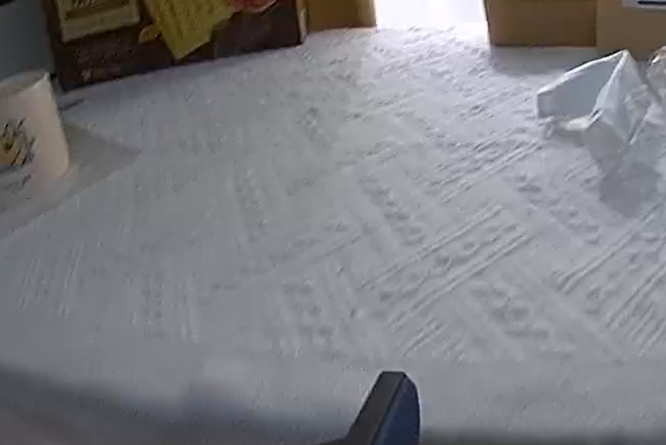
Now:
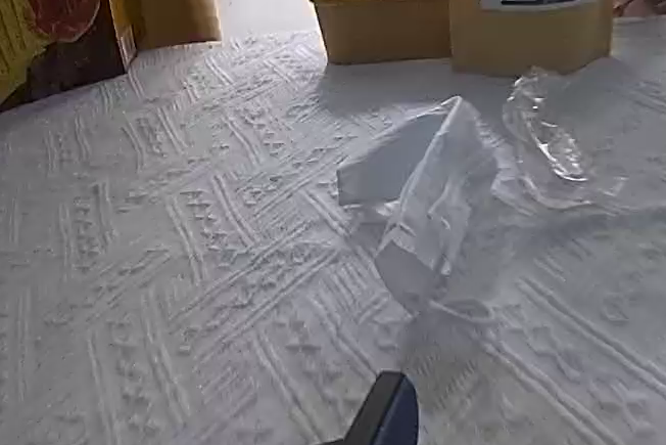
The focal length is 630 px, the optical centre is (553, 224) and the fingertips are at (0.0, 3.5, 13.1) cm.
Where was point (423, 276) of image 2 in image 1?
[616, 145]
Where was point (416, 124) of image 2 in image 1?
[594, 66]
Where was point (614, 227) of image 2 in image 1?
out of view
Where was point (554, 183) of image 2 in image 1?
out of view
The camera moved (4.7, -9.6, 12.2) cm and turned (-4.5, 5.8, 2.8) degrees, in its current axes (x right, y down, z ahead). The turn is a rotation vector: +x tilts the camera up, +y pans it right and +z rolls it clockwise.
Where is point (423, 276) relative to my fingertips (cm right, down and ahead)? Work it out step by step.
Match in image 1: (616, 145)
Lens distortion: small
Corrected for the turn = (616, 145) rotated by (4.5, -5.8, -2.8) degrees = (547, 93)
Shift in y = 93 - 276 = -183 px
Pixels from centre = 93 - 224 = -131 px
Depth = (focal length · move down - pixels from centre · move ahead) / shift = (630 · (-9.6) - (-131) · 12.2) / (-183) = (-6048 - (-1598.2)) / (-183) = -4449.8 / (-183) = 24.3 cm
Right of the camera = (x - centre x) · depth / focal length = (423 - 553) · 24.3 / 630 = -5.0 cm
Down from the camera = (y - centre y) · depth / focal length = (276 - 224) · 24.3 / 630 = 2.0 cm
Offset = (right, down, depth) - fingertips = (-5.0, 2.0, 24.3) - (0.0, 3.5, 13.1) = (-5.0, -1.5, 11.2) cm
Between the fingers? no
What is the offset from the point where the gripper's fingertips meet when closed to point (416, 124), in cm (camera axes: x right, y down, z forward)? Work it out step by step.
Match in image 1: (594, 66)
Lens distortion: small
Corrected for the turn = (594, 66) rotated by (4.5, -5.8, -2.8) degrees = (521, 12)
Shift in y = 12 - 124 = -112 px
Pixels from centre = 12 - 224 = -212 px
Depth = (focal length · move down - pixels from centre · move ahead) / shift = (630 · (-9.6) - (-212) · 12.2) / (-112) = (-6048 - (-2586.4)) / (-112) = -3461.6 / (-112) = 30.9 cm
Right of the camera ≈ -6.9 cm
Down from the camera ≈ -5.0 cm
Offset = (right, down, depth) - fingertips = (-6.9, -5.0, 30.9) - (0.0, 3.5, 13.1) = (-6.9, -8.5, 17.8) cm
Between the fingers? no
